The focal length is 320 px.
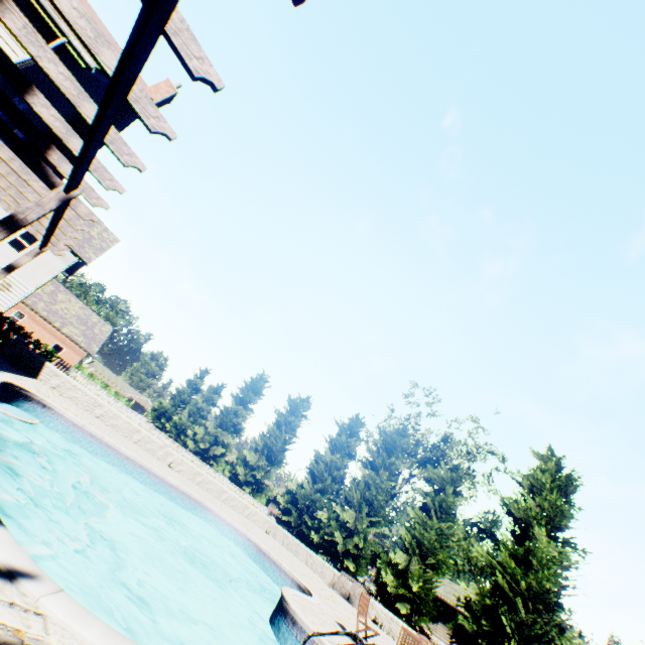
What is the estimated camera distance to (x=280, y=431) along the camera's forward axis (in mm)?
33062

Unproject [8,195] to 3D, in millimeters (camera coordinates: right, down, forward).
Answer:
(-6320, -2566, 6492)

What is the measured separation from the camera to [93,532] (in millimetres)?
11656

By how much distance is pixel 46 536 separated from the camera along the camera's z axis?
8812 mm

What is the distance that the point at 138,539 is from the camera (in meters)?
13.7

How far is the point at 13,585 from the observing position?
2529 millimetres

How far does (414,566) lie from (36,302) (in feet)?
149

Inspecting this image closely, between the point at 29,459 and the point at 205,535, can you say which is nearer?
the point at 29,459

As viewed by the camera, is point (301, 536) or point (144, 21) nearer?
point (144, 21)

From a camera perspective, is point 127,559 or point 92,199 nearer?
point 92,199

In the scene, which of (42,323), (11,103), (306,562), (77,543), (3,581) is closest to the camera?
(3,581)

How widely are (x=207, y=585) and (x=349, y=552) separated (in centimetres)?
1181

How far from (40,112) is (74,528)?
12.3 meters

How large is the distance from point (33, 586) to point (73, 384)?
55.2ft

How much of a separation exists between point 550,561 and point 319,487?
15963 millimetres

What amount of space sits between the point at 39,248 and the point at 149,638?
394 inches

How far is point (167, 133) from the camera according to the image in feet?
8.38

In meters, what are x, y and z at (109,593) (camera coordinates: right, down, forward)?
(-5.88, 7.47, 8.90)

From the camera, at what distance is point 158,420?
4666cm

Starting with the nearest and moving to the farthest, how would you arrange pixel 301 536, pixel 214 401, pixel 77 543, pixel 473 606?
1. pixel 77 543
2. pixel 473 606
3. pixel 301 536
4. pixel 214 401

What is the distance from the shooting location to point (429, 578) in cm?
1973

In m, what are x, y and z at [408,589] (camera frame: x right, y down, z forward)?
(5.07, 15.69, 18.98)

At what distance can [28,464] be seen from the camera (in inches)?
370
